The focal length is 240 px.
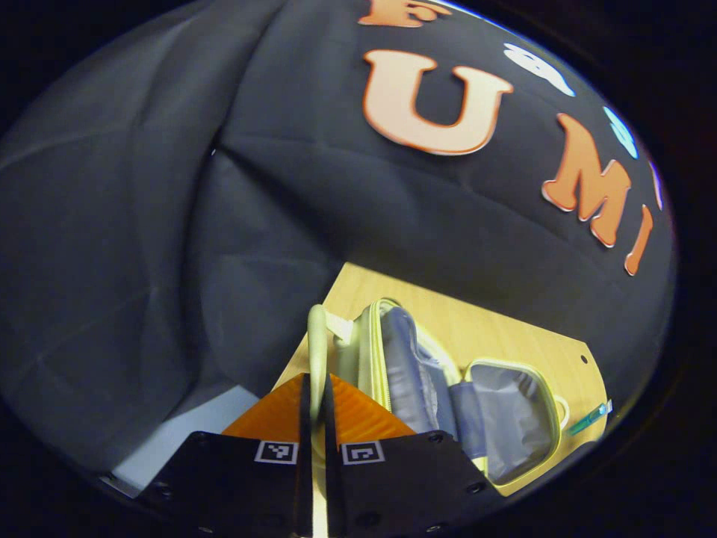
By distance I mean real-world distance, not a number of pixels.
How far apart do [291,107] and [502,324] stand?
85.4 centimetres

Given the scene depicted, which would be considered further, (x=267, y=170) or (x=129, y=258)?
(x=267, y=170)

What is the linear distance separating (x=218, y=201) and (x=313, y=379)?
588 millimetres

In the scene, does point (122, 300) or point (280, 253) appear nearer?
point (122, 300)

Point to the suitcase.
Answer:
[437, 373]

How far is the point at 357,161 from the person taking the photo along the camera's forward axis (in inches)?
20.48

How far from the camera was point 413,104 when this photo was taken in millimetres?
414

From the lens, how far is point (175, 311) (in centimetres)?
47.8

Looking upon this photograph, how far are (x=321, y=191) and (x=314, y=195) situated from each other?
0.073 feet

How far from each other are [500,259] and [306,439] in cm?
68.2

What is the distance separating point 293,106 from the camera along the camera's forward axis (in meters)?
0.446

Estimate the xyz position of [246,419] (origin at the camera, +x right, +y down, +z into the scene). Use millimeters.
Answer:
(-44, 73, 74)

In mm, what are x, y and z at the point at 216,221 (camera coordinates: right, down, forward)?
(-367, -147, 538)

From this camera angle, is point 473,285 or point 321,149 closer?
point 321,149

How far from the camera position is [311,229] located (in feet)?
2.108

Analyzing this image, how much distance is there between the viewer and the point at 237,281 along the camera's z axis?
635 mm

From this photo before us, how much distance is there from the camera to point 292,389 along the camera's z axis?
0.359 ft

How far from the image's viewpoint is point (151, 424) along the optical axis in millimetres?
397
